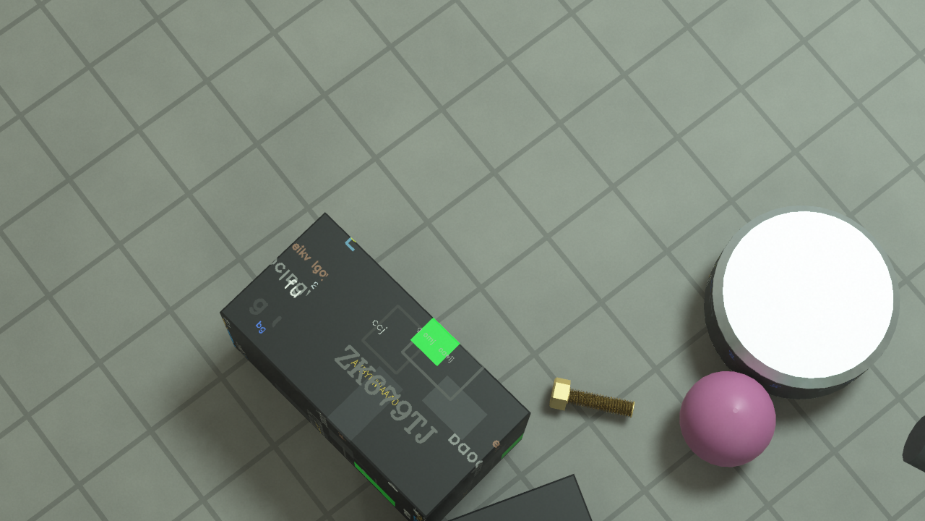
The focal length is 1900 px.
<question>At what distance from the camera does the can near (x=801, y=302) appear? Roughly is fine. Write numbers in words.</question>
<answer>Eighty-five centimetres</answer>
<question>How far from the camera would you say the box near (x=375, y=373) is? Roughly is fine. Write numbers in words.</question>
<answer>Eighty centimetres</answer>
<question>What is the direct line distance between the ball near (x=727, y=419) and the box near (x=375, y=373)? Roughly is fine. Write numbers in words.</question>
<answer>Sixteen centimetres</answer>
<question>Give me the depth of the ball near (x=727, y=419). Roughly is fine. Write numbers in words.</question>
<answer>Eighty-three centimetres</answer>
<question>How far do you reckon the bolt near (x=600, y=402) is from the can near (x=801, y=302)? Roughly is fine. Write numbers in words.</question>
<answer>Ten centimetres</answer>
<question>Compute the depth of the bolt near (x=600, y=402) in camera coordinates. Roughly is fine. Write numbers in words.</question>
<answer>Eighty-seven centimetres</answer>
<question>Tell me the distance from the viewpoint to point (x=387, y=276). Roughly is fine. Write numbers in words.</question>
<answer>Eighty-one centimetres</answer>
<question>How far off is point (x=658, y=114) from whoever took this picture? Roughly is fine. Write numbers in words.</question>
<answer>Ninety-one centimetres</answer>
